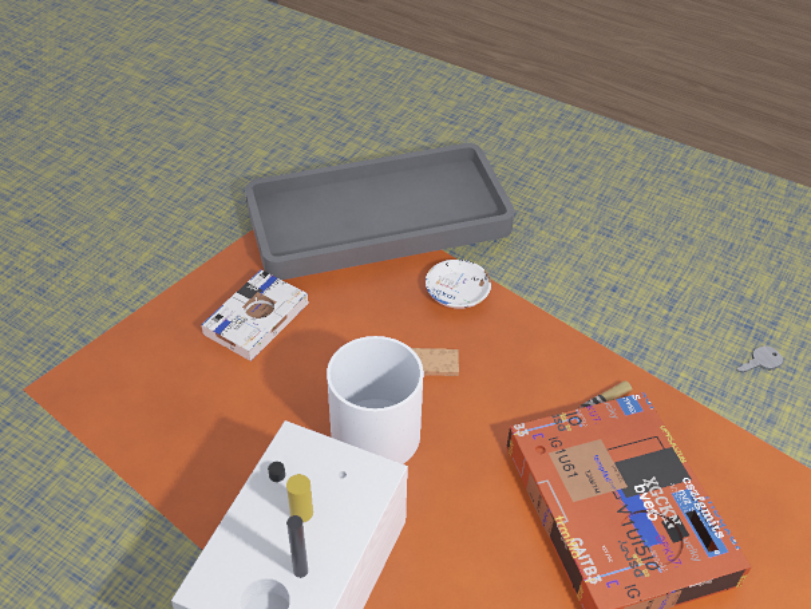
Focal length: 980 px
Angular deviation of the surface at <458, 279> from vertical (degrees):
88
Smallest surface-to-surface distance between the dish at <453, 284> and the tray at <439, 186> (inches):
1.0
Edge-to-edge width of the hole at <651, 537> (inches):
1.6
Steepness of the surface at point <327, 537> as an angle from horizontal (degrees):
0
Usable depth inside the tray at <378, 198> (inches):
0.6
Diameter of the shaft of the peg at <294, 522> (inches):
0.3
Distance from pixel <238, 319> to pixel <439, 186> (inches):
9.4
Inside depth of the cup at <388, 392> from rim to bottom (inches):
2.7
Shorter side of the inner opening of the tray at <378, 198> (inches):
3.8
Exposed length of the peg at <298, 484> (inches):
1.3
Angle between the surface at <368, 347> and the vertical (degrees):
0
